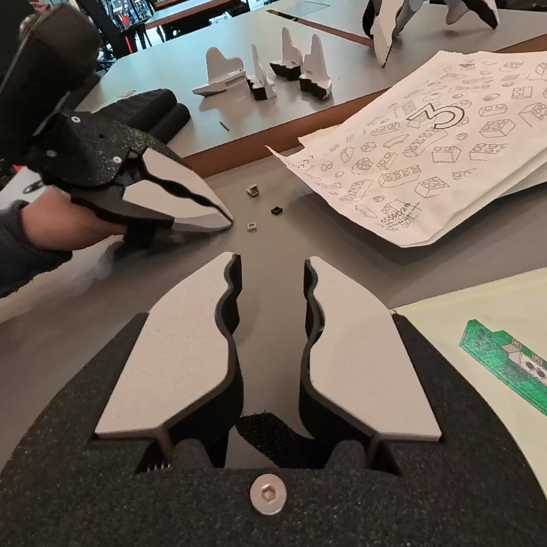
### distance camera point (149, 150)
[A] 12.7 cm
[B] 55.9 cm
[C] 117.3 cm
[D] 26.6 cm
[D] 26.6 cm

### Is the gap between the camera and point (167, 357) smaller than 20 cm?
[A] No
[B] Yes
[B] Yes

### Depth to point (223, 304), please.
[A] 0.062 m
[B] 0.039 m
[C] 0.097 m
[C] 0.097 m

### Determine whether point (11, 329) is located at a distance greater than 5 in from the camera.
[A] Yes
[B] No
[A] Yes

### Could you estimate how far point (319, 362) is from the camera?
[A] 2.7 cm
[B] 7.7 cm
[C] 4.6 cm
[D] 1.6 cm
[B] 7.7 cm

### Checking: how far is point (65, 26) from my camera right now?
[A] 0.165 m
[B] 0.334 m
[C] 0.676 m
[A] 0.165 m

